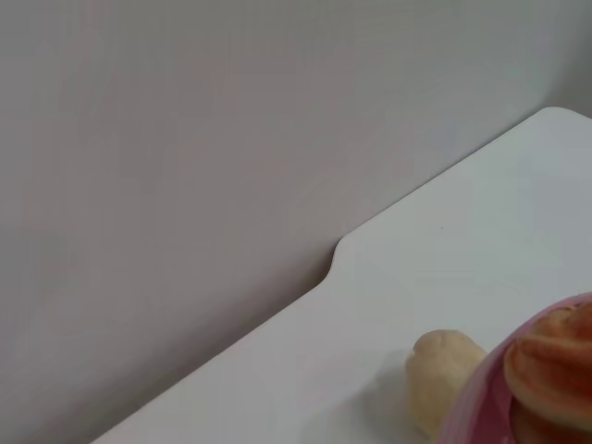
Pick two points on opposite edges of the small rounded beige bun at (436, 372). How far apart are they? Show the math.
True span ≈ 5.7 cm
Endpoints: (410, 415), (461, 332)
Span in pixels = √((461 - 410)² + (415 - 332)²) = 97 px
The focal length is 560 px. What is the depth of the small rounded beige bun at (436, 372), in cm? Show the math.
Distance = focal length × true span / span in pixels = 560 × 5.7 / 97 = 32.9 cm
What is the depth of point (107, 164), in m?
0.259
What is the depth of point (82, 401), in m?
0.338
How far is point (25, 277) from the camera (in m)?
0.260
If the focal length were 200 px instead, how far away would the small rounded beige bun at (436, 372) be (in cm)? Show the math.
Distance = focal length × true span / span in pixels = 200 × 5.7 / 97 = 11.8 cm
